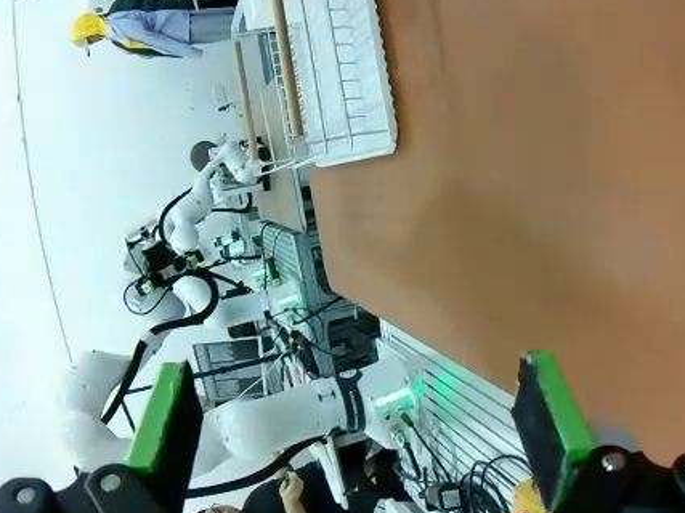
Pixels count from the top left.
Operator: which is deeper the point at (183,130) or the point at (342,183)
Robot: the point at (183,130)
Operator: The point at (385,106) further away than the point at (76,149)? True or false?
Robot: false
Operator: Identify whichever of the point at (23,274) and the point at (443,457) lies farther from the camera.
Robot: the point at (23,274)
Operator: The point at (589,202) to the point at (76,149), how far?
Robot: 504.5 cm
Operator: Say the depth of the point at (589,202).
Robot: 41.7 cm
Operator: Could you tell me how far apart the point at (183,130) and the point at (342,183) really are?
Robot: 435.6 cm
